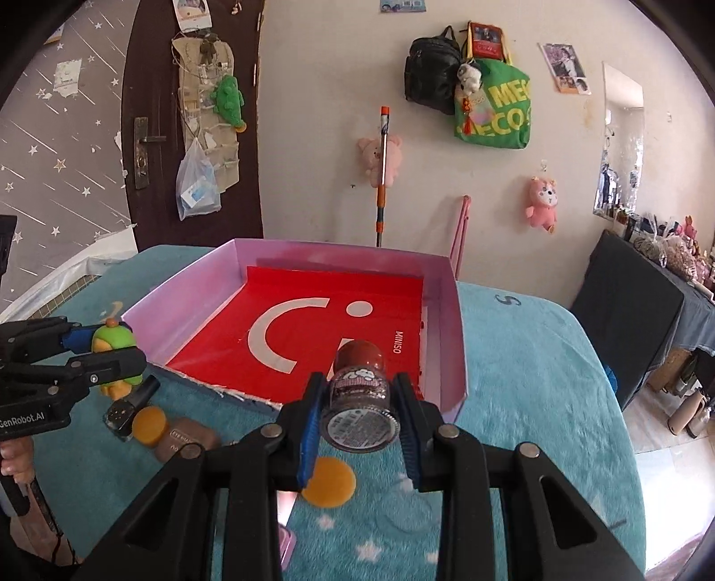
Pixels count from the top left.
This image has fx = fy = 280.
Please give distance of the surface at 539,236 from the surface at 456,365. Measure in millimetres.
1250 mm
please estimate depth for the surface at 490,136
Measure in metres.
0.809 m
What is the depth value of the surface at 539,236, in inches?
42.2 in
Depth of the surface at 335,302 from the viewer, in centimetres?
35.1 cm
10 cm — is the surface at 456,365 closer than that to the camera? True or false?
false
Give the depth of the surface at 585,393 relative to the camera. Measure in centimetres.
21.2 cm
